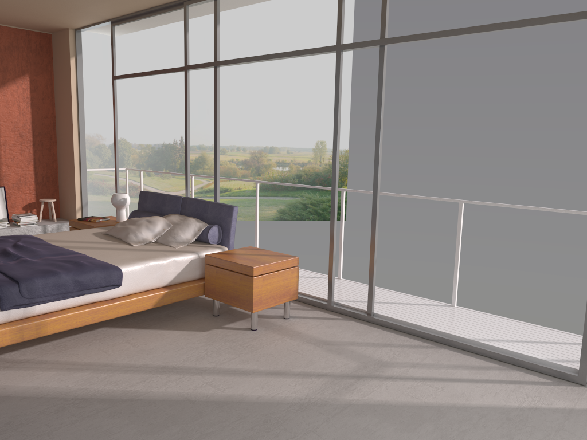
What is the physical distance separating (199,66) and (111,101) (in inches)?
776

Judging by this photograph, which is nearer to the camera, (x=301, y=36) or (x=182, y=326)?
(x=182, y=326)

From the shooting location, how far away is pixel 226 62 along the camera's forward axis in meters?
5.42

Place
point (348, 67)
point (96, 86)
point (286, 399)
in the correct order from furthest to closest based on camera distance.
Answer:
1. point (348, 67)
2. point (96, 86)
3. point (286, 399)

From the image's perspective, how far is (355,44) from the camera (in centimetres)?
433

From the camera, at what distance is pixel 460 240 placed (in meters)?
4.69

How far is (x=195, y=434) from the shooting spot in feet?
8.96

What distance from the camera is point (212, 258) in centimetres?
444

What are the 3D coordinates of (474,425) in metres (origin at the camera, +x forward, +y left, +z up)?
(2.88, -1.03, -1.17)

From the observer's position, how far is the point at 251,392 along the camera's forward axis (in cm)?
320

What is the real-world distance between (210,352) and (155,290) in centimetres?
82

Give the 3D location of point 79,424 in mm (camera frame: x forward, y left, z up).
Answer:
(2803, 1181, -1127)

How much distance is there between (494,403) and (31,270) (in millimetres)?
3289

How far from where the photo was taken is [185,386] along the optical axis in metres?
3.26

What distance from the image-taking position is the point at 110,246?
187 inches

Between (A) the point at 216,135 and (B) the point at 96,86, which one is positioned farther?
(B) the point at 96,86

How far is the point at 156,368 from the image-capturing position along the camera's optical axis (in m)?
3.52

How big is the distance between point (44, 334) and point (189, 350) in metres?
1.01

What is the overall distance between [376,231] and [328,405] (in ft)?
5.81

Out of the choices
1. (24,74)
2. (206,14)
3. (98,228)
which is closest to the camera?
(98,228)

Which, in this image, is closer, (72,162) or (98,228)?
(98,228)

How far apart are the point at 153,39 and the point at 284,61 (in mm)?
6140

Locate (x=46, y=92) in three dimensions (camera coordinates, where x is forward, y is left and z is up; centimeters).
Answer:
(789, 384, 198)
